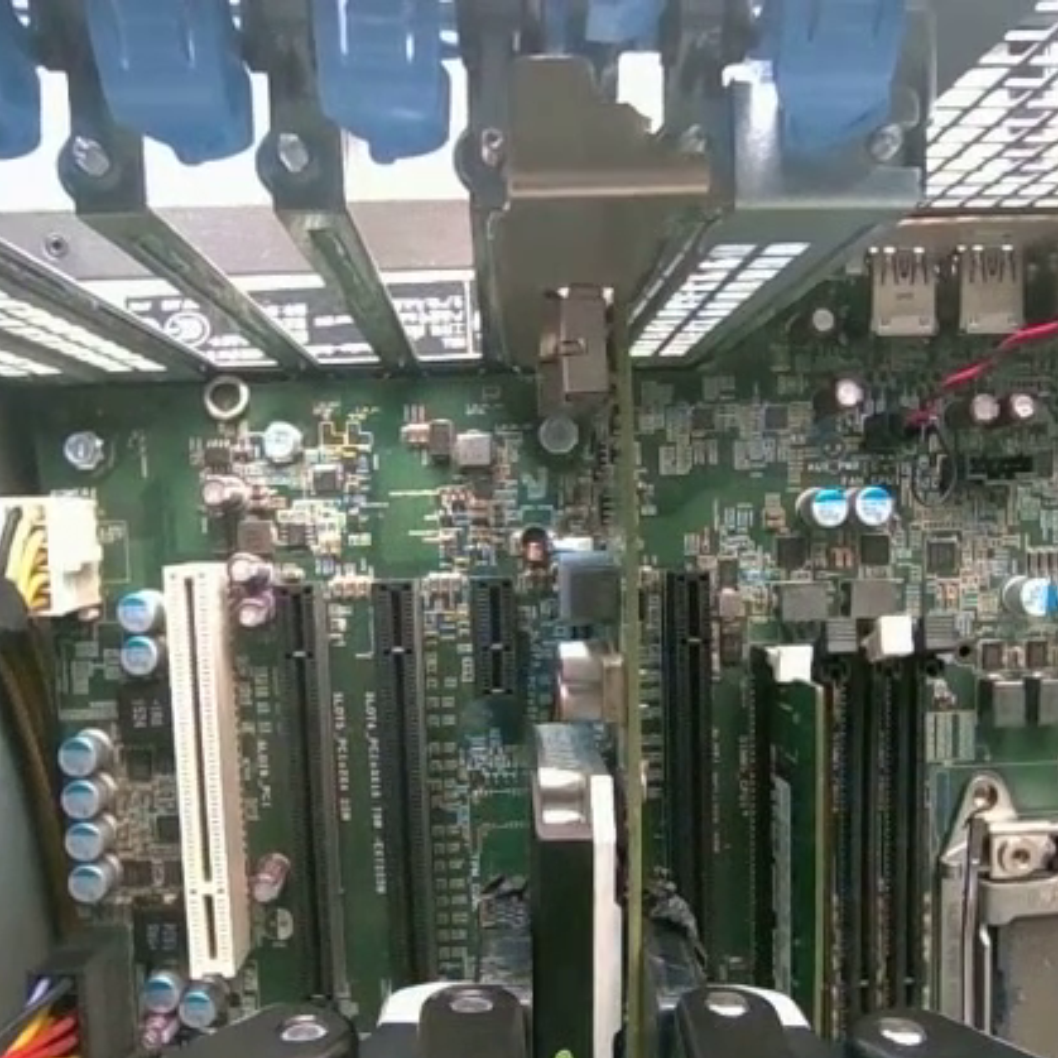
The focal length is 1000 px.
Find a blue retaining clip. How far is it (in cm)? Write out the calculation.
Location: (395, 61)
Edge pixels: (319, 84), (448, 74)
Size in pixels = √((448 − 319)² + (84 − 74)²) = 129 px
Real size ≈ 1.2 cm
Depth = focal length × real size ÷ size in pixels = 1000 × 1.2 ÷ 129 = 9.3 cm
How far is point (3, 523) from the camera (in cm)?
18.7
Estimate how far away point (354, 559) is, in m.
0.213
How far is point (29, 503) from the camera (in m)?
0.188
